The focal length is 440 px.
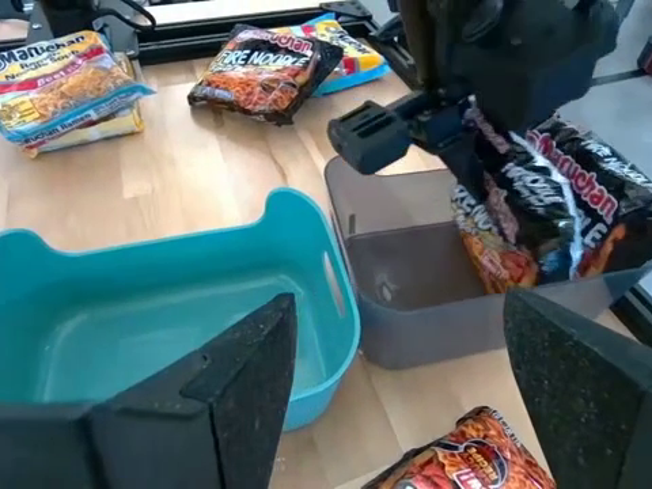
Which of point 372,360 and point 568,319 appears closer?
point 568,319

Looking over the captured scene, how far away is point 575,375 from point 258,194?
1.151 feet

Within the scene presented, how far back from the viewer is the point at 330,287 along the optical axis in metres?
0.273

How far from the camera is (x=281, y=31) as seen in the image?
56.2cm

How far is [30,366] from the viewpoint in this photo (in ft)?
0.914

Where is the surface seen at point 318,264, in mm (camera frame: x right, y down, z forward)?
(-4, 13, 295)

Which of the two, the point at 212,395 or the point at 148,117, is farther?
the point at 148,117

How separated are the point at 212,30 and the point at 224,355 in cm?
62.6

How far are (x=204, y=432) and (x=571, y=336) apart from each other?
0.063 meters

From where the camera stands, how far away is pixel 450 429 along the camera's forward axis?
261mm

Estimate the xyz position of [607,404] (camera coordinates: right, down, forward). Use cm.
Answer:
(4.4, 2.5, 6.5)

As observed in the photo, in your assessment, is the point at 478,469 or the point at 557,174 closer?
the point at 478,469

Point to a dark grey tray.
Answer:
[421,306]

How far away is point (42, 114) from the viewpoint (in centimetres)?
40.6

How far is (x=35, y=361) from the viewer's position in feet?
0.930

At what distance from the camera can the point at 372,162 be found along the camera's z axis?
240 millimetres

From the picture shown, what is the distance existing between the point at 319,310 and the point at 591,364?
0.241 m

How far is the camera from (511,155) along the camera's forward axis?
27.8 centimetres
